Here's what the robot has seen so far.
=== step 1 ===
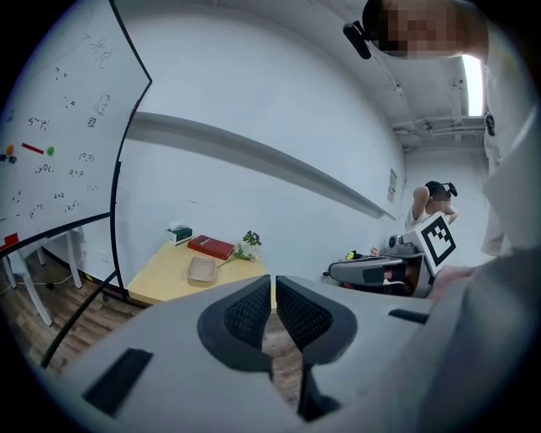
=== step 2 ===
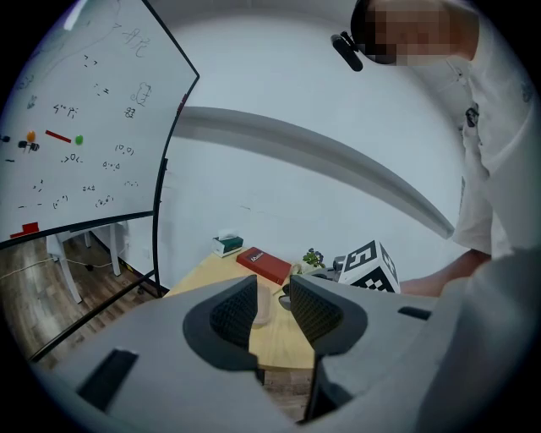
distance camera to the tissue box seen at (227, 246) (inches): 23.3
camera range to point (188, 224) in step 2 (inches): 30.1
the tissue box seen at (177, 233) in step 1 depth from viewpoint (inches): 24.6
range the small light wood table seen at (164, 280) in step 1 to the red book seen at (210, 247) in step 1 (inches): 13.5
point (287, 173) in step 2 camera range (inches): 28.4
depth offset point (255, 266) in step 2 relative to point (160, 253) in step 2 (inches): -9.5
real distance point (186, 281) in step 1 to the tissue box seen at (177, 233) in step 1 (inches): 13.0
